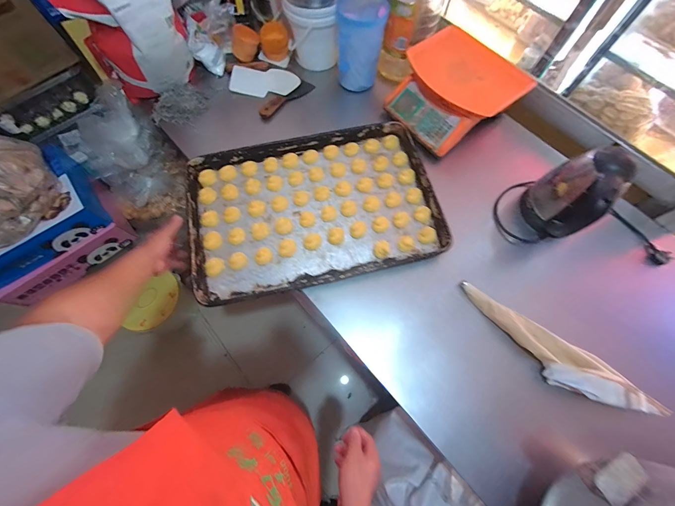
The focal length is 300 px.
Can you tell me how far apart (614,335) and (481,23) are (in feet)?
5.56

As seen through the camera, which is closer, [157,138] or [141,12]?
[141,12]

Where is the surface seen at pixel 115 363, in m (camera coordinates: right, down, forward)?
(-0.975, 0.482, 1.319)

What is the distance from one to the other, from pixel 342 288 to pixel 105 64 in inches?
36.58

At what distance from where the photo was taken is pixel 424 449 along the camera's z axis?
2.704ft

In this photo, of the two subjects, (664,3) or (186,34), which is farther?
(664,3)

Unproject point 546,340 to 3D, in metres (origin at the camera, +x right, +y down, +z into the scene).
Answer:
(0.431, 0.181, 0.623)

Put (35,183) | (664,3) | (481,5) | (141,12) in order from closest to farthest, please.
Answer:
(141,12) → (35,183) → (664,3) → (481,5)

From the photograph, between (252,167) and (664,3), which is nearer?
(252,167)

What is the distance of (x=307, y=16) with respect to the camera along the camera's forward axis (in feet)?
2.61

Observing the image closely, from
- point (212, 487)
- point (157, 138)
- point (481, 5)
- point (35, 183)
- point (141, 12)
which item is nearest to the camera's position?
point (212, 487)

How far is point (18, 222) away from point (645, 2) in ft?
6.87

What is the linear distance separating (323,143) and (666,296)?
969 mm

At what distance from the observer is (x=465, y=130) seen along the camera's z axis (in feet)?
2.55

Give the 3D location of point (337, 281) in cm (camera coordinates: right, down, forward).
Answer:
(-0.1, 6.4, 69.1)

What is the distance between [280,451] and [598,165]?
0.80m

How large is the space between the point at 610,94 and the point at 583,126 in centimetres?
82.9

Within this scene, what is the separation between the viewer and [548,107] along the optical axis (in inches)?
33.26

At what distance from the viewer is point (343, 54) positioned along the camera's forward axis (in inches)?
31.49

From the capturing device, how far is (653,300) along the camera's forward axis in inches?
30.47

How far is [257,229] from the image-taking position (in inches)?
28.44

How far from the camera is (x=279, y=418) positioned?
1.992 feet

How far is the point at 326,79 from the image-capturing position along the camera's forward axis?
0.96 m
